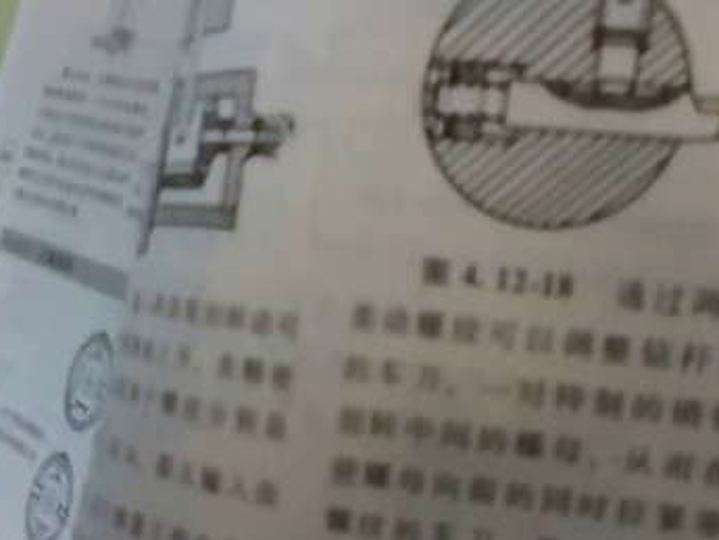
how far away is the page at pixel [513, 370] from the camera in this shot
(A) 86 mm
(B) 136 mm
B
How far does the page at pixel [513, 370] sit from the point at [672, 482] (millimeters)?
20 mm.
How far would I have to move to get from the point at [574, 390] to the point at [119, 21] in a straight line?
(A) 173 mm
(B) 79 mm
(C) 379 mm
A
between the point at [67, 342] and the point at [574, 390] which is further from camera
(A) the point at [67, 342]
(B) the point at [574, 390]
A
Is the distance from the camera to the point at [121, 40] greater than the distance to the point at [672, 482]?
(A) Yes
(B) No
A
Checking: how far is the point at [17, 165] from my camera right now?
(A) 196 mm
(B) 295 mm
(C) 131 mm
B
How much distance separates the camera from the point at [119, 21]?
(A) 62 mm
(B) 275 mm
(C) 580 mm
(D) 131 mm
B
